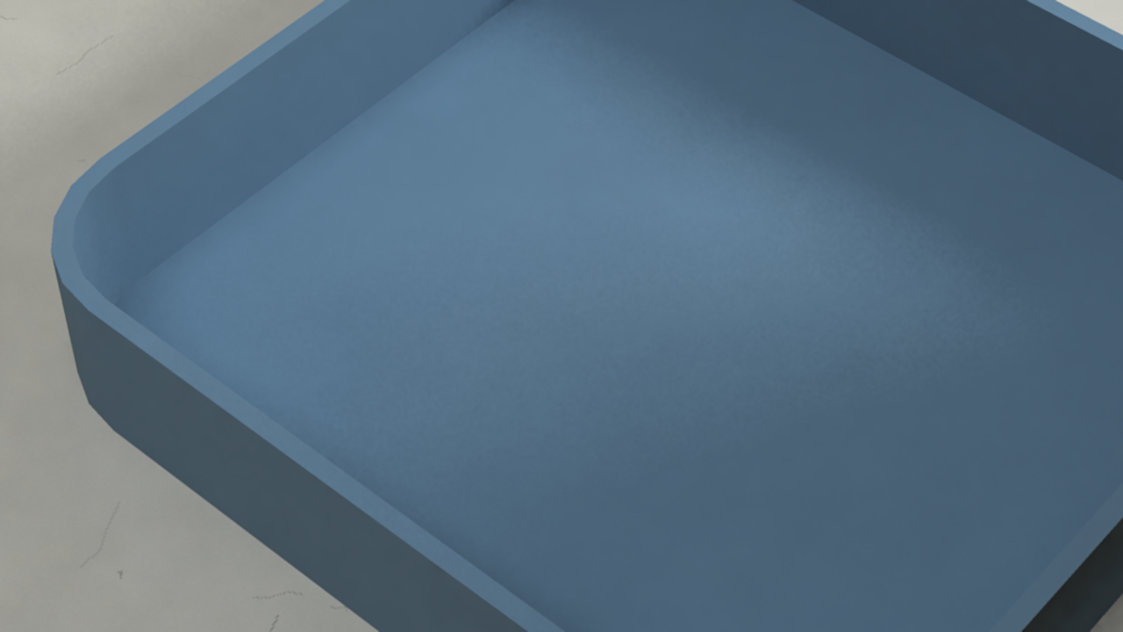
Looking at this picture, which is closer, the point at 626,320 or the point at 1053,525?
the point at 1053,525

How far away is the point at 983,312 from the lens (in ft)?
2.507

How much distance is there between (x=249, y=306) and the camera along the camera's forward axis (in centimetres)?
76.4

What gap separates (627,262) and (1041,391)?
0.449ft

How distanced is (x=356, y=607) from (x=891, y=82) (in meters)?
0.280

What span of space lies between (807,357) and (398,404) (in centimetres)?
12.8

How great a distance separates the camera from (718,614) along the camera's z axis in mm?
687

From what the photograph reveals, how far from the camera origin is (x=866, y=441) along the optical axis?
0.729 metres

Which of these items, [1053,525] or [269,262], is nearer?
[1053,525]

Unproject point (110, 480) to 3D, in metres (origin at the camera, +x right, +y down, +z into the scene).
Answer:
(-0.135, 0.049, 0.721)

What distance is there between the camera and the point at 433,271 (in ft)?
2.541

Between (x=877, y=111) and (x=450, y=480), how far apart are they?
21.3cm

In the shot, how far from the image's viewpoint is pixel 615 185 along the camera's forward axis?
801mm

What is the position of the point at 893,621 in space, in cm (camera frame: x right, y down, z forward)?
(9.4, 8.7, 68.6)

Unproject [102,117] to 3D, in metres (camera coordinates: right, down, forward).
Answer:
(-0.157, -0.068, 0.825)

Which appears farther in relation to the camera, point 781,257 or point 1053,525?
point 781,257

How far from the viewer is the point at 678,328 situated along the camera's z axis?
2.490 feet

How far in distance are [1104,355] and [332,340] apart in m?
0.241

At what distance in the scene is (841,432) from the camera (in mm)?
731

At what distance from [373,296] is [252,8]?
0.150 meters

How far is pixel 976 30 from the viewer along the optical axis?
2.655ft
